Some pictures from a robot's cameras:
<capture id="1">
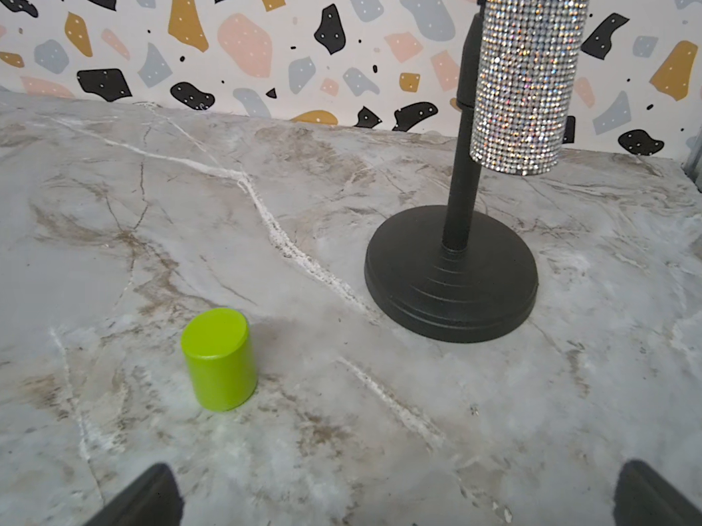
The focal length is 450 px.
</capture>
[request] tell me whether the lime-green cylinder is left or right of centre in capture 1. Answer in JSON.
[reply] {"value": "left"}
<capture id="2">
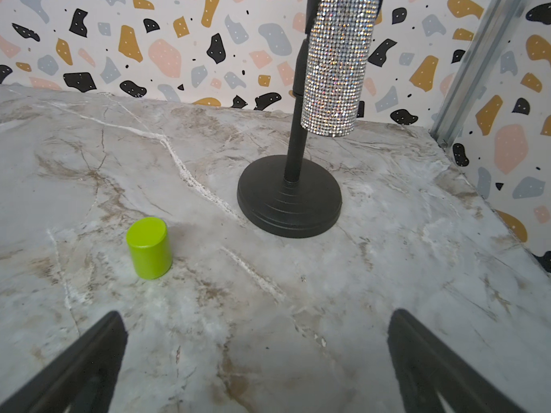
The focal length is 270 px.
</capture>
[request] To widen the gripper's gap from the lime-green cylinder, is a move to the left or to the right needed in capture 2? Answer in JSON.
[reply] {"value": "right"}
